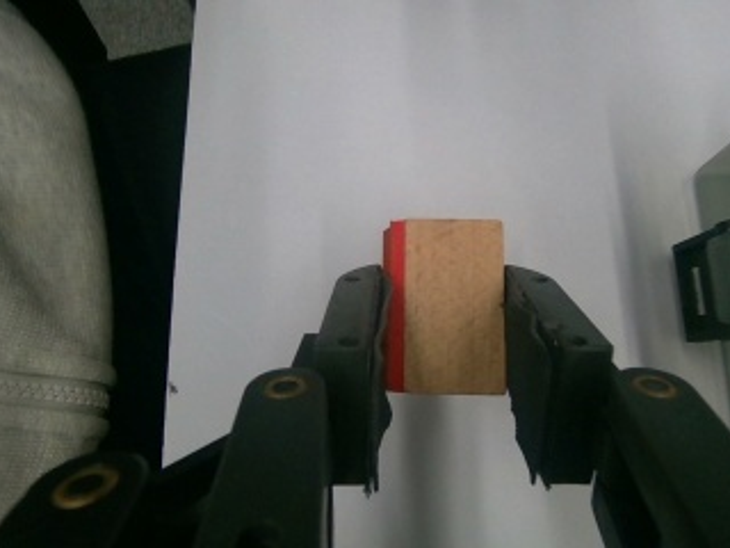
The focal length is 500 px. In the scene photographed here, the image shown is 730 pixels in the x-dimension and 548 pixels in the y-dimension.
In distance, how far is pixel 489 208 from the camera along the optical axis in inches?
5.59

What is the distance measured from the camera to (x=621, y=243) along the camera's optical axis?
0.136 meters

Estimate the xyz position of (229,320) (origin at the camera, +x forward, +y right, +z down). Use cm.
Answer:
(14.3, -3.8, 1.3)

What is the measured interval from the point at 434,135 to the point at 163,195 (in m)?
0.157

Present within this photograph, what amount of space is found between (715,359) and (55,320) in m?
0.216

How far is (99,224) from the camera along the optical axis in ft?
0.719

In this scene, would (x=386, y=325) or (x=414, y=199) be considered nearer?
(x=386, y=325)

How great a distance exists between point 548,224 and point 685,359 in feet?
0.169

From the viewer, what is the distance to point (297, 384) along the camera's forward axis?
67 millimetres

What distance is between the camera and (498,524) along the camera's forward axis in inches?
4.91

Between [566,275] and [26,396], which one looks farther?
[26,396]

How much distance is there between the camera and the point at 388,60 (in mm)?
156

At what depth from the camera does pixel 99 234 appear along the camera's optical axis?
217 millimetres

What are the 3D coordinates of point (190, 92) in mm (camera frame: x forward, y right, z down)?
(159, -54, -57)

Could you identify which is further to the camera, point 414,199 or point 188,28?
point 188,28

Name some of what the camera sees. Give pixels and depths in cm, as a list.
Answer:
- small wooden block [448,302]: 8.3 cm
- grey sleeve [10,229]: 19.5 cm

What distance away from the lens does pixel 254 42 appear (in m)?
0.162

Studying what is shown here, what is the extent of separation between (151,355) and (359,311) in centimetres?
16.9
